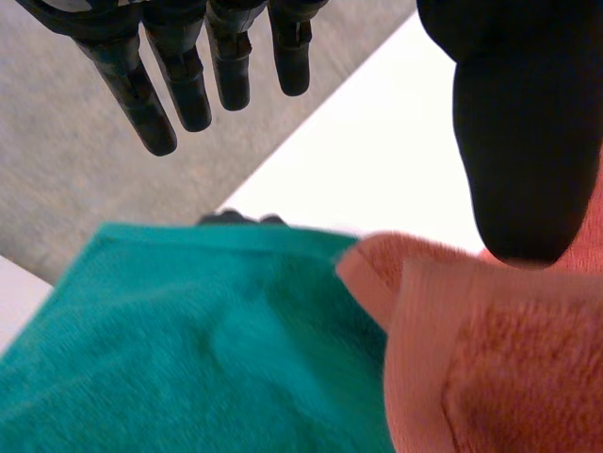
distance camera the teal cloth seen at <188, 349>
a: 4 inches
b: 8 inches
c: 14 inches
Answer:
b
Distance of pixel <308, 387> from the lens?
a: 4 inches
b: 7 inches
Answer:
b
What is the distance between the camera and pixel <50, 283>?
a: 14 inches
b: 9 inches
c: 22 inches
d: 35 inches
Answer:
c
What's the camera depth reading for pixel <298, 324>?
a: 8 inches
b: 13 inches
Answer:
a
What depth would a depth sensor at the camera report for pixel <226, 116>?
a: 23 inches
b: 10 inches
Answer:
a
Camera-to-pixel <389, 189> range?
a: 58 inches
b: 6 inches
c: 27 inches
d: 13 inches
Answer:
d
